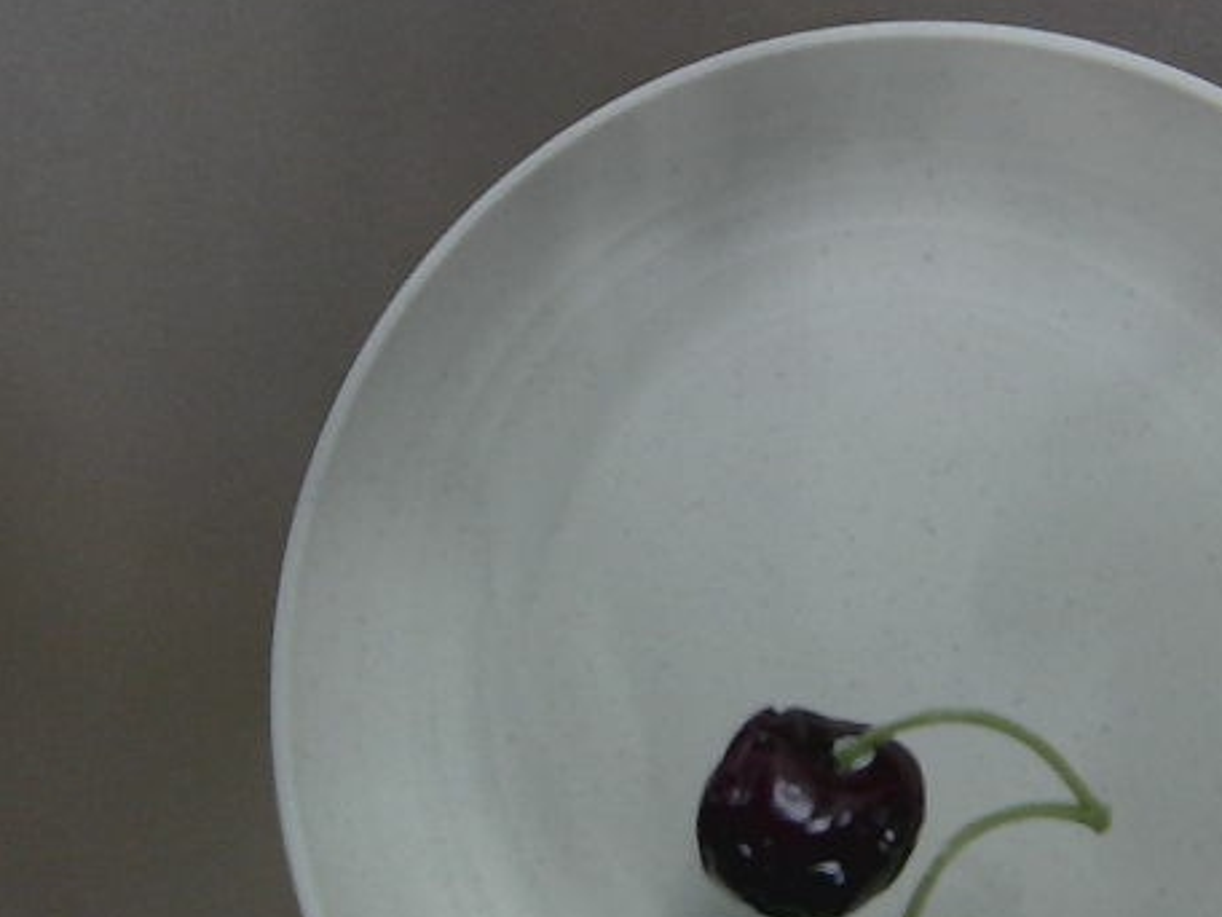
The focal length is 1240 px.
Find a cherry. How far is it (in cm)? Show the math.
Location: (807, 832)
Opposite edges: (758, 911), (858, 724)
Span in pixels = sqrt((858 - 758)**2 + (911 - 724)**2) = 212 px
Physical span ~ 2.7 cm
Depth = focal length * physical span / span in pixels = 1240 * 2.7 / 212 = 15.8 cm
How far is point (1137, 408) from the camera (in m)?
0.206
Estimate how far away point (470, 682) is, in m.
0.218
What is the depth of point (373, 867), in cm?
20.2
